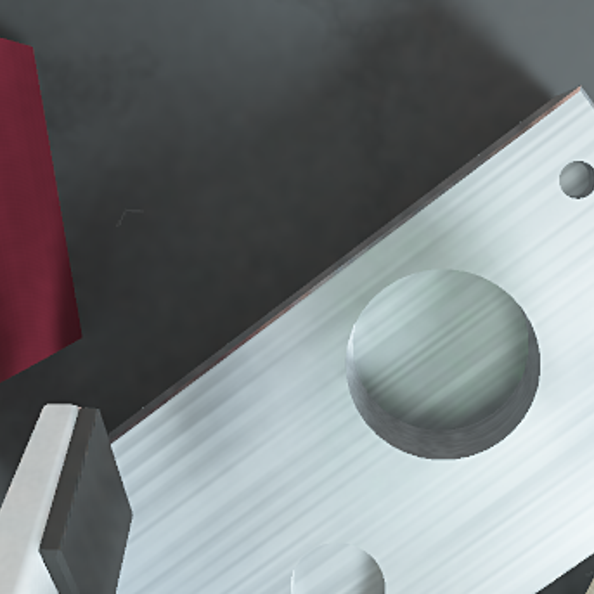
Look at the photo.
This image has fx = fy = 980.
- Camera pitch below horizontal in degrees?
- around 79°
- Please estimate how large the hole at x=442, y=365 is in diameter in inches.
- around 1.1 inches
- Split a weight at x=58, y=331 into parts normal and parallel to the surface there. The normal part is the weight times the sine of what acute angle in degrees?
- around 0°
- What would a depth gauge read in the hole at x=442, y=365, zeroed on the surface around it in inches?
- around 0.6 inches
